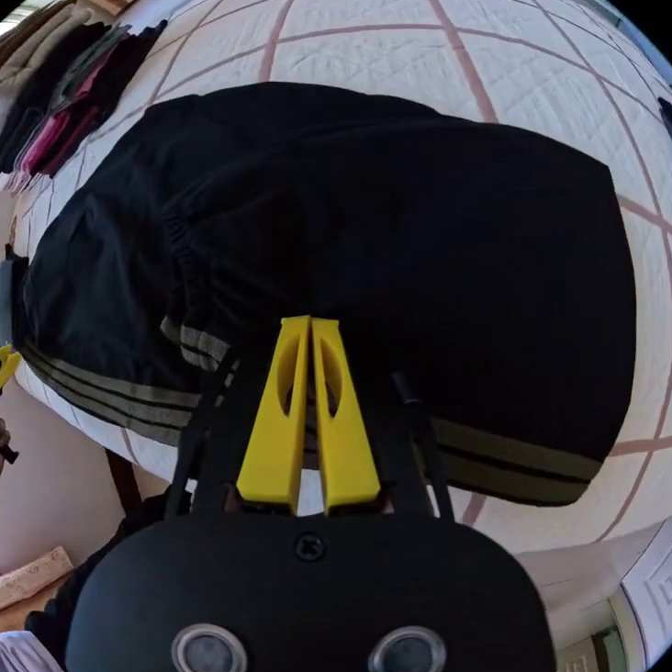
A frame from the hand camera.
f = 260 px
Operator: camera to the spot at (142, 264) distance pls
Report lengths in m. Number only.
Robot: 0.165
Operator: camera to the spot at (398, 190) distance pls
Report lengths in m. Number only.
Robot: 0.123
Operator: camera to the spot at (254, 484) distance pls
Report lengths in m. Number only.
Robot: 0.057
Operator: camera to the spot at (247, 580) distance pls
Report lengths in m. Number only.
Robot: 0.034
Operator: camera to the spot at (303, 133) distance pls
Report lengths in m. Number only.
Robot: 0.127
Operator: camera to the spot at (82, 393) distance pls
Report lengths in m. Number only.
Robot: 0.203
